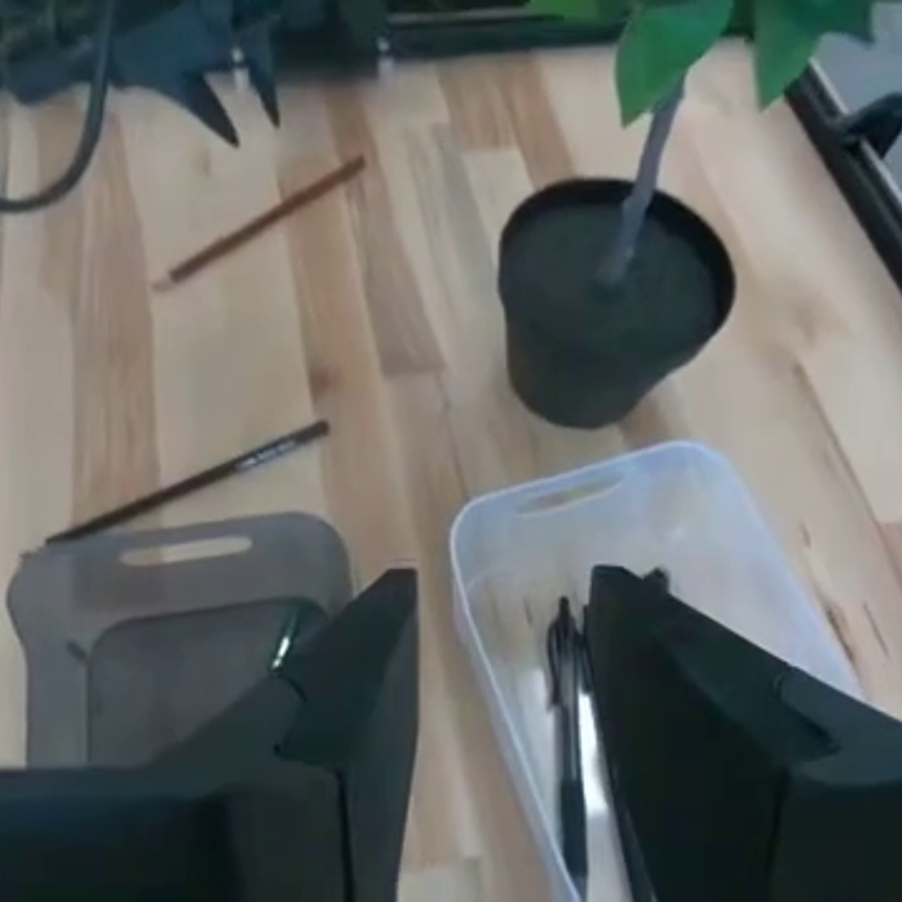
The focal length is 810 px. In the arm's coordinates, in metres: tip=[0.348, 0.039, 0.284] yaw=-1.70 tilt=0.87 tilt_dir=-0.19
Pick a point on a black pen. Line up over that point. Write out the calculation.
Black pen: pixel (565, 652)
Going straight down, the gripper lands at: (399, 811)
Gap right in the picture ≈ 0.080 m
Gap up in the picture ≈ 0.073 m
Picture right, in the arm's axes = (cos(yaw), sin(yaw)) = (cos(-1.70), sin(-1.70)) = (-0.129, -0.992)
Picture up, in the arm's axes = (-sin(yaw), cos(yaw)) = (0.992, -0.129)
Move = gap right * picture right + gap up * picture up = 0.080 * (-0.129, -0.992) + 0.073 * (0.992, -0.129) = (0.062, -0.089) m
Goal = tip + move = (0.348, 0.039) + (0.062, -0.089) = (0.410, -0.050) m
Distance to move = sqrt(0.062^2 + (-0.089)^2) = 0.108 m
Lined up before moving (within 0.02 m)? 0.108 >= 0.02, so no
